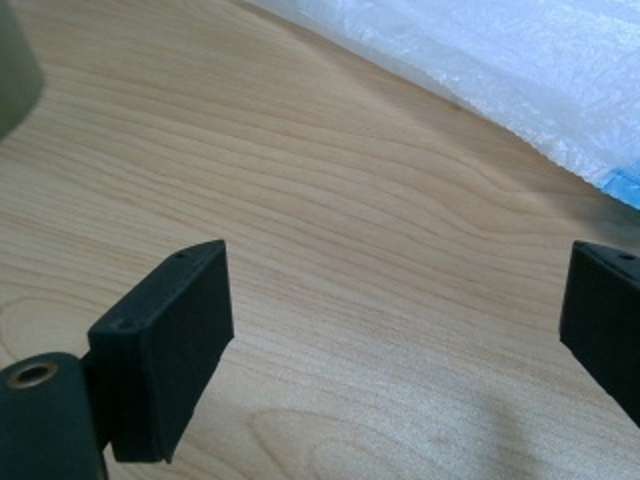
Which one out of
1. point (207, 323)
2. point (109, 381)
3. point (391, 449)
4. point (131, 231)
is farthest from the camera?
point (131, 231)

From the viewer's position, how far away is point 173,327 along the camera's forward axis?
0.073 metres

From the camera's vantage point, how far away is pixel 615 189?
14.7cm

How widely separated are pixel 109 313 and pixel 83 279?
10.4 cm

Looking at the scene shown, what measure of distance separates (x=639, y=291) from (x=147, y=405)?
0.083m

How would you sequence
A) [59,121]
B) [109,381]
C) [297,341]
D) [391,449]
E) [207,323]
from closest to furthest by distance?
[109,381]
[207,323]
[391,449]
[297,341]
[59,121]

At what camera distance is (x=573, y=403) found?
0.117 m

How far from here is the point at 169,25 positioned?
0.297 m

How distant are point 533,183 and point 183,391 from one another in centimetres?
15.5

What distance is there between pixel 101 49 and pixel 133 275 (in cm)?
19.1

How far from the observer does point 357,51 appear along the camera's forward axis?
24.2 centimetres

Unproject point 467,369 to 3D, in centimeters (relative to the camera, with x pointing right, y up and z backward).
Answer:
(4.4, -3.9, -12.6)

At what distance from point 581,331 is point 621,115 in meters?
0.155

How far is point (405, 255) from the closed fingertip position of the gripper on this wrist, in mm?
46

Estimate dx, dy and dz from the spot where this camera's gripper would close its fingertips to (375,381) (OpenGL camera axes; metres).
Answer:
(-0.002, -0.035, -0.016)

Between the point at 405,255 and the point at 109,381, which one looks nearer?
the point at 109,381

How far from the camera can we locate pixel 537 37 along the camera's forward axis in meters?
0.246

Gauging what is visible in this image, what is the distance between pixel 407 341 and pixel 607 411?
5.9 cm

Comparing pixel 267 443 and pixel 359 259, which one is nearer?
pixel 267 443

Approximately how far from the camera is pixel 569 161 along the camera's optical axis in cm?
15.9

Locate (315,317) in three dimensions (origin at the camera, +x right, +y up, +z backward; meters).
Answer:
(-0.001, -0.025, -0.143)

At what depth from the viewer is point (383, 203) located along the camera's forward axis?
0.172 m

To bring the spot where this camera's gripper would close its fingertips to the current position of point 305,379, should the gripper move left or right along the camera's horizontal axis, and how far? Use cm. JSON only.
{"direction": "left", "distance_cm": 2.3}

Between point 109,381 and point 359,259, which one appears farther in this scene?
point 359,259

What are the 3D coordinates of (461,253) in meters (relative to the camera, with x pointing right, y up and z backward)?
(0.051, -0.005, -0.153)

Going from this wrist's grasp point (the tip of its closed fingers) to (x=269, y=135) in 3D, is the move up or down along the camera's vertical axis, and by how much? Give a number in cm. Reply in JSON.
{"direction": "up", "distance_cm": 5.6}

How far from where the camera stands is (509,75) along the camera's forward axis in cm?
21.7
